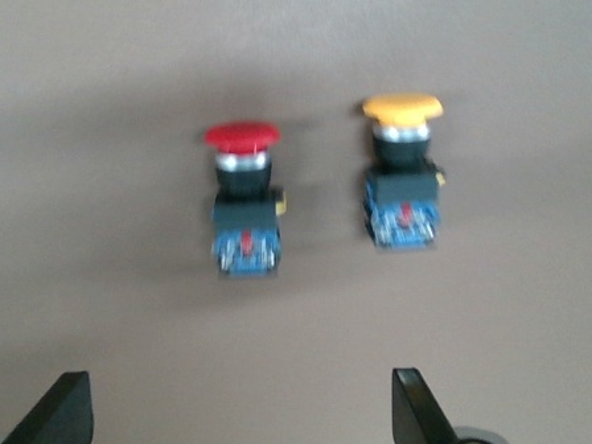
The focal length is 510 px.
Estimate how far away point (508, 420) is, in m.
0.34
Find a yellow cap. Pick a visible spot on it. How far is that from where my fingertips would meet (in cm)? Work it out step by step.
Where the fingertips would meet: at (241, 378), depth ≈ 16.4 cm
Yellow cap: at (394, 110), depth ≈ 25.3 cm
Ahead = object depth − fingertip depth = 25.3 − 16.4 = 8.9 cm
Right of the fingertips ≈ 7.0 cm
Down from the fingertips ≈ -10.0 cm
Total distance = √(ahead² + right² + down²) = √(8.9² + 7.0² + (-10.0)²) = 15.1 cm
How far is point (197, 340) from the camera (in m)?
0.31
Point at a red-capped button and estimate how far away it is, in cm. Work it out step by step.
Pixel: (238, 138)
Edge pixels: (205, 138), (279, 138)
Size in the image = 279 − 205 = 74 px
Physical size ≈ 3.7 cm
Distance = focal length × physical size / size in the image = 510 × 3.7 / 74 = 25.5 cm
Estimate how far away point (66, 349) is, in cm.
31.2
